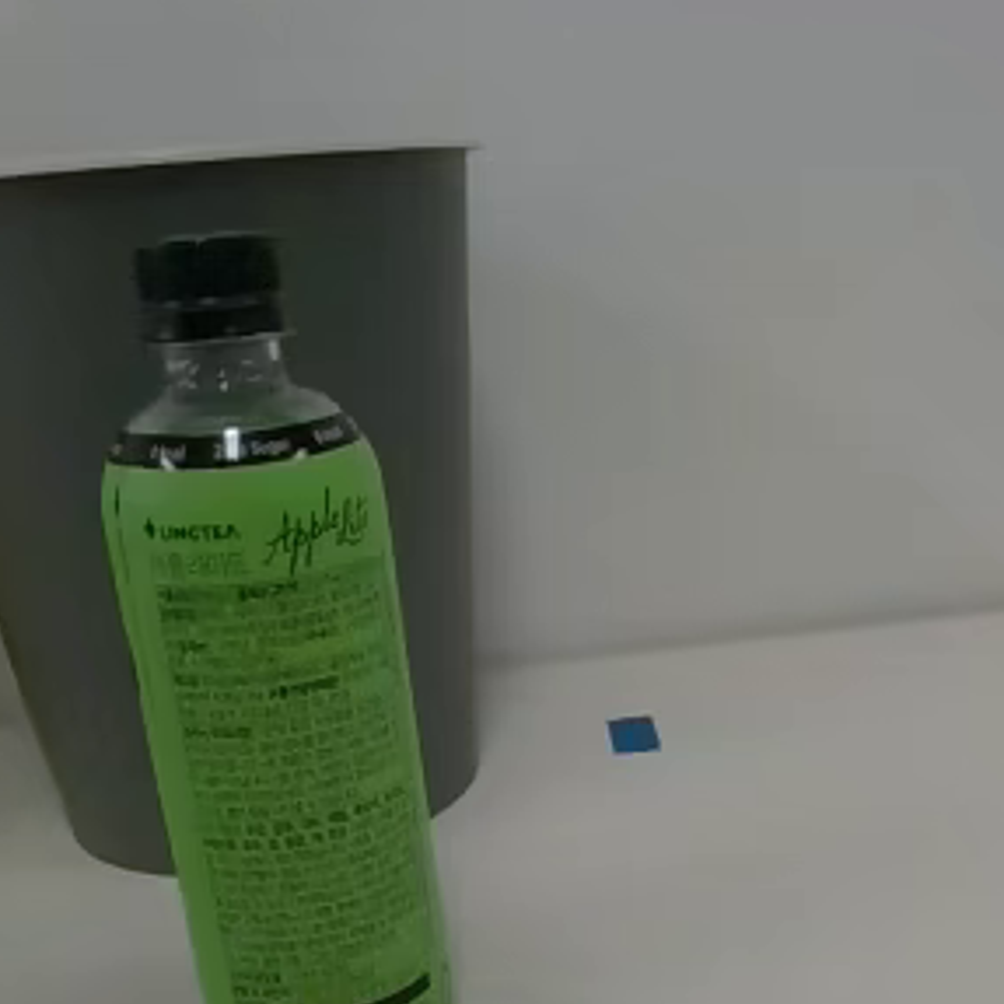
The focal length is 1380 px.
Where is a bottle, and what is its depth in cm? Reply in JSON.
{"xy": [250, 550], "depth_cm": 29.2}
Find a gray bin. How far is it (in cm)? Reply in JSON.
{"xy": [19, 334], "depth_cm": 39.0}
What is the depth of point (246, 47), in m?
0.53
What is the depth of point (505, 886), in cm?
44.8
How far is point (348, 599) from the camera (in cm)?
30.6
